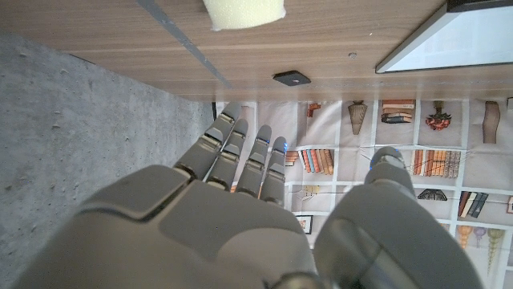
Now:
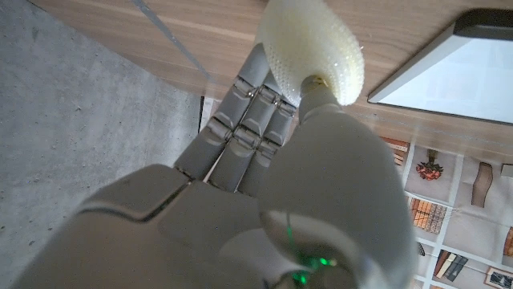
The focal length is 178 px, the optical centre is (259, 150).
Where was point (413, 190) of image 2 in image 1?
[426, 143]
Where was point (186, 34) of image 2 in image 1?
[218, 54]
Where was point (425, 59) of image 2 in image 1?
[424, 32]
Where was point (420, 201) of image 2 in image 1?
[434, 152]
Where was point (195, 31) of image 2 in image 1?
[227, 51]
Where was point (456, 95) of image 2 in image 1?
[453, 50]
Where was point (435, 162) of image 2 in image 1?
[443, 112]
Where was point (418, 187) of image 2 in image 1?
[431, 139]
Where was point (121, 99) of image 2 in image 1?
[153, 122]
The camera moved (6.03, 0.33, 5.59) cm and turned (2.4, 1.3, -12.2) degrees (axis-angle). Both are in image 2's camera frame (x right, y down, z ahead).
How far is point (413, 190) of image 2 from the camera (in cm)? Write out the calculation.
Same point in image 1: (426, 143)
Lens distortion: small
With the camera's turn undone = (426, 143) rotated by (-2.4, -1.3, 12.2) degrees = (416, 185)
Shift in y = 185 - 190 = -5 px, too small to triangulate
Depth ~ 72.7 cm
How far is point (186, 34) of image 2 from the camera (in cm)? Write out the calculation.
Same point in image 1: (218, 54)
Lens distortion: small, but non-square pixels can throw off triangulation
Depth ~ 26.0 cm
